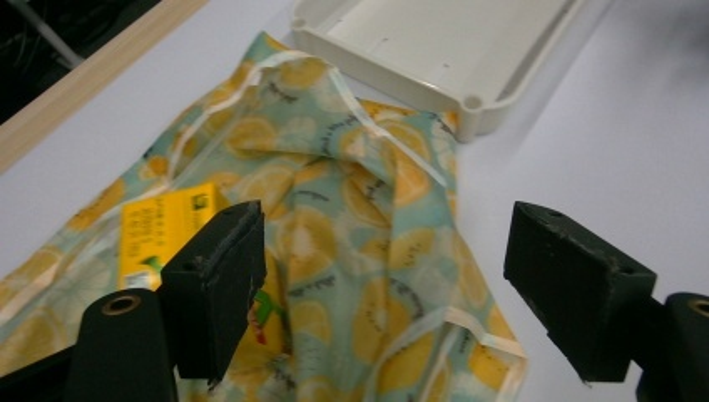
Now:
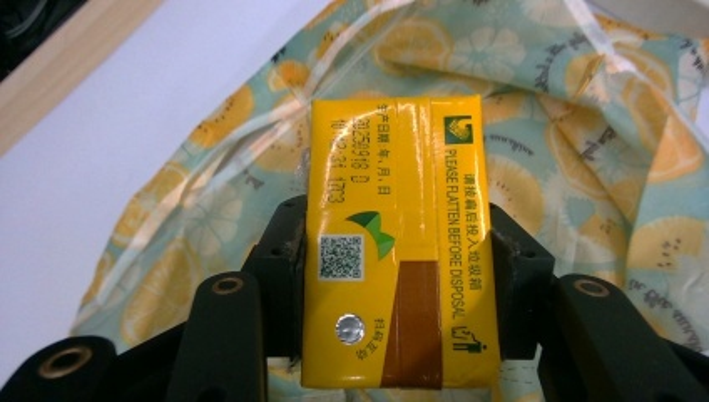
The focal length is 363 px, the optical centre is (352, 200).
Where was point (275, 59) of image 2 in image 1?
[145, 156]
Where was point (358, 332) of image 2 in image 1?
hidden
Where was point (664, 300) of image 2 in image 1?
[406, 288]
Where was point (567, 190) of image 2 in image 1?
[355, 223]
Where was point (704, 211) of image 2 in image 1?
[432, 222]
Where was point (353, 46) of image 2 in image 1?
[208, 140]
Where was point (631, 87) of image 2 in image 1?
[384, 146]
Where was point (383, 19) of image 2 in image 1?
[223, 119]
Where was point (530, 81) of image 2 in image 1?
[318, 149]
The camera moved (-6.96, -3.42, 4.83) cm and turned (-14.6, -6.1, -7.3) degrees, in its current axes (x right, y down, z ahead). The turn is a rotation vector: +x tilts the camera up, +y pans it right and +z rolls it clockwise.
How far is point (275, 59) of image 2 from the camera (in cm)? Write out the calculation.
In image 1: (145, 156)
Lens distortion: small
Corrected for the turn = (145, 156) rotated by (14.6, 6.1, 7.3) degrees = (194, 37)
Disparity in x = 194 - 275 = -81 px
Pixels from centre = 194 - 352 = -158 px
Depth = (focal length × move right - pixels from centre × move ahead) / disparity = (363 × (-6.96) - (-158) × 4.83) / (-81) = (-2526.48 - (-763.14)) / (-81) = -1763.34 / (-81) = 21.8 cm
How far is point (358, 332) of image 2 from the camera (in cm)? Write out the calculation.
In image 1: hidden, so can't triangulate
Estimated depth ≈ 7.9 cm
